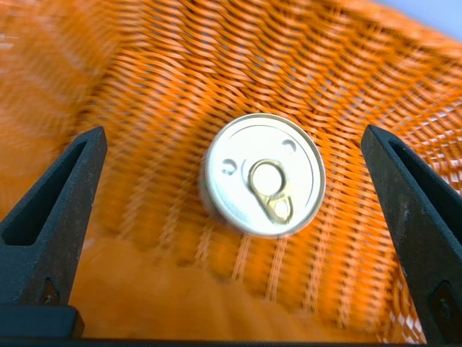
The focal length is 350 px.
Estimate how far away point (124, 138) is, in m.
0.220
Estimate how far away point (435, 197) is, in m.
0.090
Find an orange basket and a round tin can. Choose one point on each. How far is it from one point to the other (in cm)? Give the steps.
Orange basket: pixel (147, 45), depth ≈ 23.6 cm
Round tin can: pixel (263, 168), depth ≈ 19.0 cm
Difference across the image ≈ 10.6 cm
Depth difference = 23.6 - 19.0 = 4.6 cm
Straight-line distance = sqrt(difference across the image^2 + depth difference^2) = sqrt(10.6^2 + 4.6^2) = 11.6 cm
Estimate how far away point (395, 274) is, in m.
0.227
